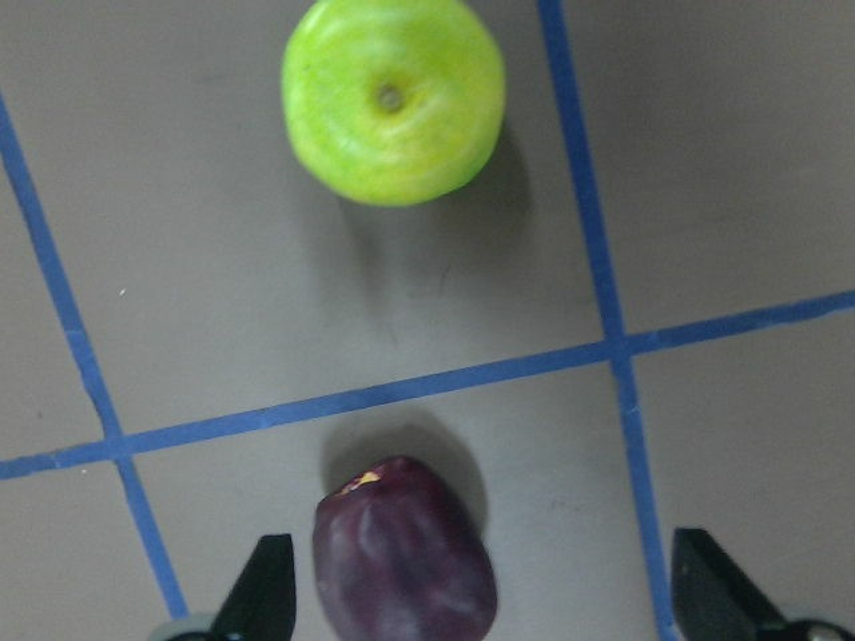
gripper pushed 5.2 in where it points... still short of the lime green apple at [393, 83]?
No.
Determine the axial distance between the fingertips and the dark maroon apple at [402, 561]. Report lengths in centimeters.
Around 8 cm.
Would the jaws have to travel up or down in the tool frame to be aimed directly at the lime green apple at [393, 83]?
Up.
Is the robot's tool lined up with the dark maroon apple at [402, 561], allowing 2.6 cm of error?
No.
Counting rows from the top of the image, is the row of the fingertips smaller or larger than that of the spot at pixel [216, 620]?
Smaller.
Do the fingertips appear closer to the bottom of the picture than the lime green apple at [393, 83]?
Yes.
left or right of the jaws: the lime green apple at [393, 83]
Left.
